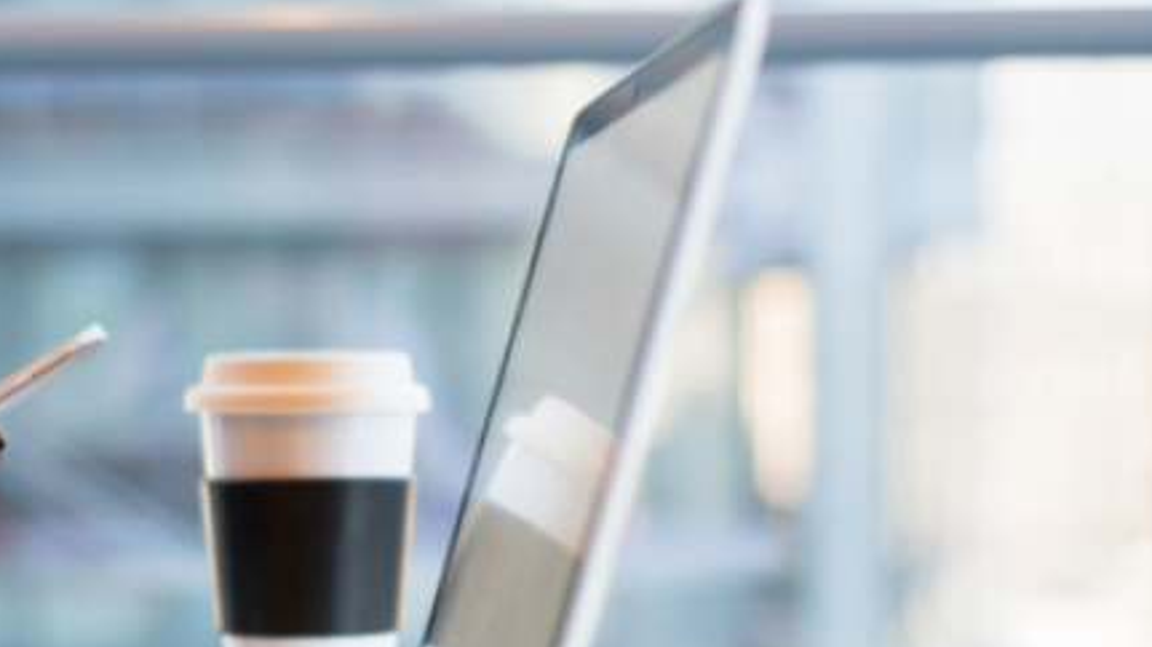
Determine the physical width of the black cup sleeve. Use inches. Maybe 3.0 inches.
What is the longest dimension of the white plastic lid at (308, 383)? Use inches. It's about 3.6 inches long.
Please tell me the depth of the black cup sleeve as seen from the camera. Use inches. Roughly 30.9 inches from the viewpoint.
